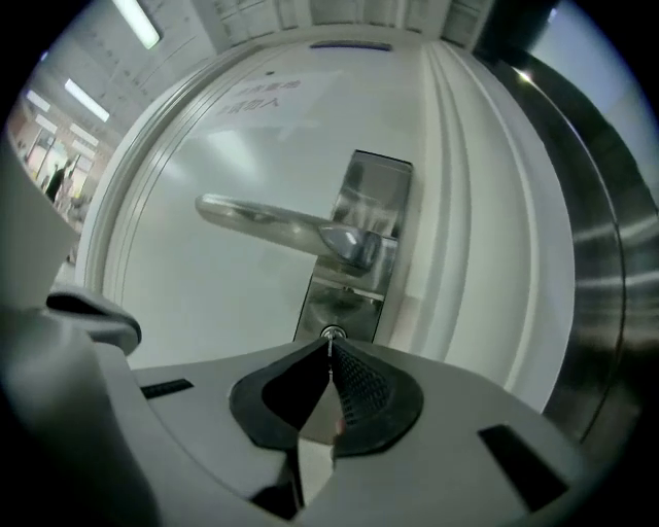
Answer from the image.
The distance from the camera to the lock at (345,295) comes out to 0.129 meters.
Measured from the camera, the farther of the handle at (273,219) and pixel (359,327) is pixel (359,327).
Measured from the camera, pixel (213,226) is 0.164 meters away.
The estimated depth of pixel (434,344) from the camera is 0.096 meters.
The range from the camera to pixel (369,239) is 0.083 meters.
